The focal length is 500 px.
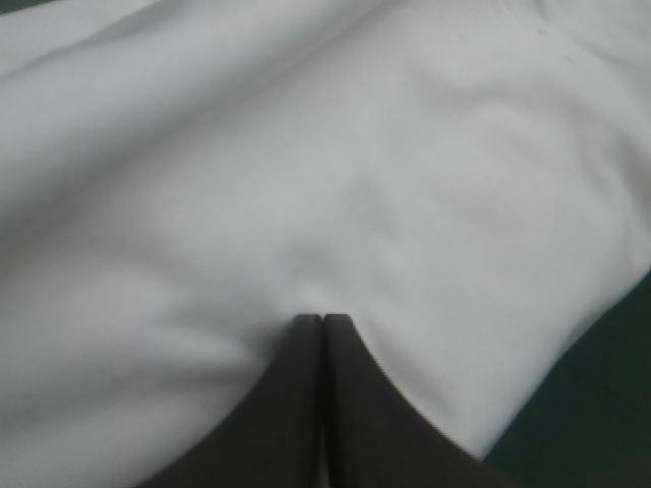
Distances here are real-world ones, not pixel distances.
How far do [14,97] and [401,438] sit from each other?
9.8 centimetres

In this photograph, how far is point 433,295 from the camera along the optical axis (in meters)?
0.136

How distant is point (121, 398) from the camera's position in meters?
0.099

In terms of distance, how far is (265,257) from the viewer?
0.117 m

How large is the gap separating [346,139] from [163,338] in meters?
0.069

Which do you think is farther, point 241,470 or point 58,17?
point 58,17

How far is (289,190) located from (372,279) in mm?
32

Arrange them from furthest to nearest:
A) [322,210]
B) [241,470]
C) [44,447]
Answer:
[322,210] → [44,447] → [241,470]

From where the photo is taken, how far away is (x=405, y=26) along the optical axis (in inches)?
6.20

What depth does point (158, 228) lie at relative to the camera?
10.9cm

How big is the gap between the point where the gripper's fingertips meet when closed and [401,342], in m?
0.021

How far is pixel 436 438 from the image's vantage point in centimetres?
7.0

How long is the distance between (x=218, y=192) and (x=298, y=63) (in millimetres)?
46

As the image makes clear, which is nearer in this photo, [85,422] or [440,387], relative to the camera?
[85,422]

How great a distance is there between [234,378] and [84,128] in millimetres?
62

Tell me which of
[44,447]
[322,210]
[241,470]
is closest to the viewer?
[241,470]

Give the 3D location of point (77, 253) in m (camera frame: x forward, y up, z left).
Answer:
(0.103, -0.007, 0.049)

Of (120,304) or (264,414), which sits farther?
(120,304)

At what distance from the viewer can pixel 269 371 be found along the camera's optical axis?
0.293ft

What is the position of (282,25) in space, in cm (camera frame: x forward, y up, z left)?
(13.4, 5.1, 1.0)

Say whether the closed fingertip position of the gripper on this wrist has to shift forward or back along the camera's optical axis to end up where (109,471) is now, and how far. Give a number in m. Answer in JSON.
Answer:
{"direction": "back", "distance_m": 0.024}

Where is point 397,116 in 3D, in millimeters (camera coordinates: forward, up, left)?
(147, 30, -22)

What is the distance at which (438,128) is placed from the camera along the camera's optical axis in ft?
0.502

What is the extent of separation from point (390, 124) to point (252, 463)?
4.12 inches

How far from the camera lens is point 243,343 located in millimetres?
110

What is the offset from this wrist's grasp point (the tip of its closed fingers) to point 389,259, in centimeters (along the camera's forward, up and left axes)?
(1.4, 2.1, -1.6)

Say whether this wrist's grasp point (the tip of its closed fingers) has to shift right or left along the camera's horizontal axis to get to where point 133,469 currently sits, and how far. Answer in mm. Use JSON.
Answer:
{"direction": "left", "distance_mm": 38}
